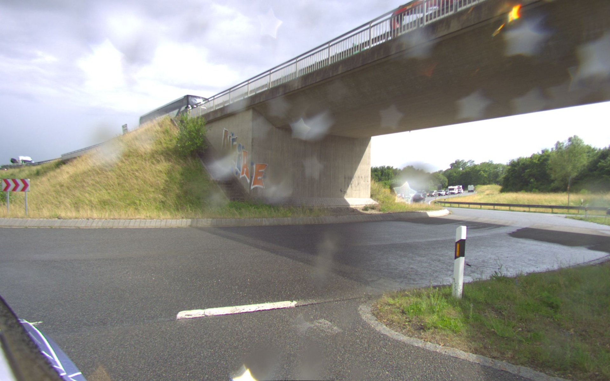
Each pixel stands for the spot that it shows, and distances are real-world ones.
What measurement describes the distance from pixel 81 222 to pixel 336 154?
637 inches

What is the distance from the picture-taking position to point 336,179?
2308cm

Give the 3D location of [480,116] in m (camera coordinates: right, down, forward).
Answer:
(9.71, -3.85, 17.09)

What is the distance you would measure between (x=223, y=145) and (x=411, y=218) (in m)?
12.5

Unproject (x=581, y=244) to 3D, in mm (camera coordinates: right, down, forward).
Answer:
(8631, 1631, 9709)

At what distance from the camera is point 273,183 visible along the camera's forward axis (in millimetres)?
19406

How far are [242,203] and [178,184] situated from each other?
3.69 meters

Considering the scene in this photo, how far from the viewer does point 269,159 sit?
19.2 metres

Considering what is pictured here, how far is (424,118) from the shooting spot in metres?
17.4

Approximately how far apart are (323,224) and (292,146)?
882 cm

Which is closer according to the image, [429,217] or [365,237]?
[365,237]

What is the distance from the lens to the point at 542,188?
67765mm

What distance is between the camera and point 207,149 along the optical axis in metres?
21.5

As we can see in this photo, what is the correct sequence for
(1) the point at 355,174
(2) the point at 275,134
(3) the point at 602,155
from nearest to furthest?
(2) the point at 275,134
(1) the point at 355,174
(3) the point at 602,155

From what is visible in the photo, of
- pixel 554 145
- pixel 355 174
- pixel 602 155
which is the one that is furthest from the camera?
pixel 554 145

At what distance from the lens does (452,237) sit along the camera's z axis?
33.3 ft

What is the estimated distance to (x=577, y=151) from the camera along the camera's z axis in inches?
2400

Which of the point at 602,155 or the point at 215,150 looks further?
the point at 602,155

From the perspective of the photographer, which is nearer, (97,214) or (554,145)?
(97,214)

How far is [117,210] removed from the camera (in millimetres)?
14271

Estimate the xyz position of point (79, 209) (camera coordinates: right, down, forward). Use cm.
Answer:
(-859, 77, 1237)

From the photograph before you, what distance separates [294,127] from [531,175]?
83.3m

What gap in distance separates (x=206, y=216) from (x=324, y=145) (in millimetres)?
11945
